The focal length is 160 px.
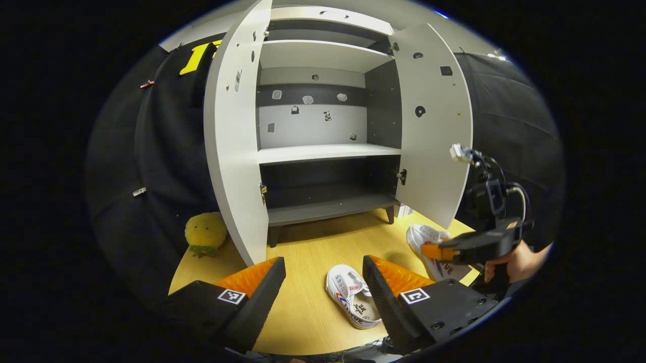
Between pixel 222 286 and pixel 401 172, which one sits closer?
pixel 222 286

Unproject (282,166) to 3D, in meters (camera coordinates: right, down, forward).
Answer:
(-0.168, -0.081, 0.649)

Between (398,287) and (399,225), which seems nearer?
(398,287)

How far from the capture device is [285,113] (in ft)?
1.96

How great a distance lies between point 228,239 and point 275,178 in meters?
0.34

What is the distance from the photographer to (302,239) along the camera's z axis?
524 millimetres

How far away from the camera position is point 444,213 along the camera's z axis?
342mm

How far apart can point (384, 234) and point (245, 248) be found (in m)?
0.49

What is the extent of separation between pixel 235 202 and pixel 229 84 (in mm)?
183

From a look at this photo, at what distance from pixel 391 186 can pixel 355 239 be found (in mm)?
255

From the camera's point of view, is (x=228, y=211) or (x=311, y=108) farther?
(x=311, y=108)

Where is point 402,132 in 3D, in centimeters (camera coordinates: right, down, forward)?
(26.5, -19.2, 46.4)

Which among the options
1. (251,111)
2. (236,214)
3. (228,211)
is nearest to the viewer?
(228,211)

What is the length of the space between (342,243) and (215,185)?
0.45 meters

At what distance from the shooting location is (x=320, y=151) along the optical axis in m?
0.45

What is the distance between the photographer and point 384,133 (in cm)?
57.1

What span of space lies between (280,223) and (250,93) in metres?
0.39

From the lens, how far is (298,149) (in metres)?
0.52

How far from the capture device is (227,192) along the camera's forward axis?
6.49 inches

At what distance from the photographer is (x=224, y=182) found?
0.16 metres

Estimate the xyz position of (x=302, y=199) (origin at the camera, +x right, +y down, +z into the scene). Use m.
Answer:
(-0.075, 0.063, 0.573)

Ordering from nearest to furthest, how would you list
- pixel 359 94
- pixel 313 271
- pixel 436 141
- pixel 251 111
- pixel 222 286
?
1. pixel 222 286
2. pixel 251 111
3. pixel 436 141
4. pixel 313 271
5. pixel 359 94

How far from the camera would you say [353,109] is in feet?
2.18
